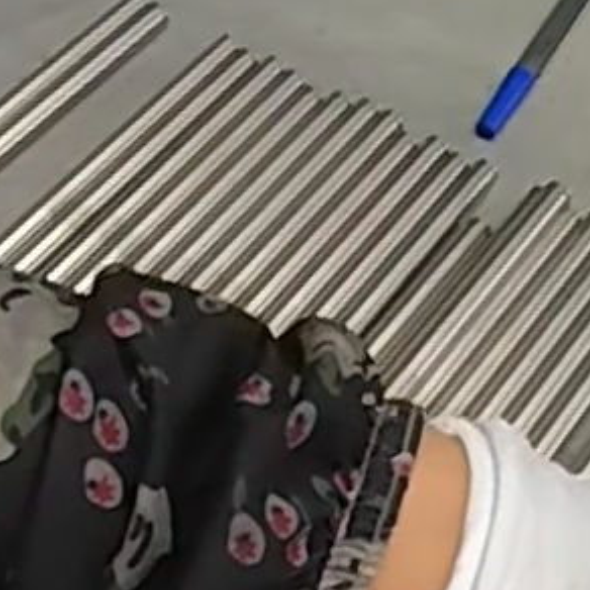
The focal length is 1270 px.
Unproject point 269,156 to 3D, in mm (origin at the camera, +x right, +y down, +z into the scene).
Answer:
(-7, -39, 365)

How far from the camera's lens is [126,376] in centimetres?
22.0

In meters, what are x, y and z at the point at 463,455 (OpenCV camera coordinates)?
(0.033, 0.031, 0.245)

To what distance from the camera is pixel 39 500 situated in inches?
8.47

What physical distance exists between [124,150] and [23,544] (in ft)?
0.563

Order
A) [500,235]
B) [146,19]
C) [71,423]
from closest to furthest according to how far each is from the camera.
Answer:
[71,423], [500,235], [146,19]

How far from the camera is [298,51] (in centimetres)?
39.0

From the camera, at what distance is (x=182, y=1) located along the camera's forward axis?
406 mm

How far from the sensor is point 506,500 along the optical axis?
0.235 metres

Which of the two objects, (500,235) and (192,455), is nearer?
(192,455)

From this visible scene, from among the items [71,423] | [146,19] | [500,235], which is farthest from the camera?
[146,19]

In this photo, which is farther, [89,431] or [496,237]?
[496,237]

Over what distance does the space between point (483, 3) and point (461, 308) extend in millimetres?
118

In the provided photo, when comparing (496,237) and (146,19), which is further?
(146,19)

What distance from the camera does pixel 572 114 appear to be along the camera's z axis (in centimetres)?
38.0

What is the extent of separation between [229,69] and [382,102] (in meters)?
0.047

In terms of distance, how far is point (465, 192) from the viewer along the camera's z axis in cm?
35.8

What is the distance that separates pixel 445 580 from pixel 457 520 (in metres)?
0.012

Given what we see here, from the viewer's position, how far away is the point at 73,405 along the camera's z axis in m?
0.216

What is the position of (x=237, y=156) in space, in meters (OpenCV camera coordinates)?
(-0.016, -0.039, 0.365)

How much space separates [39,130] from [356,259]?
0.339ft

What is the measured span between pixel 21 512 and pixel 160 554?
2.5 cm

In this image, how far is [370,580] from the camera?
22.1 cm
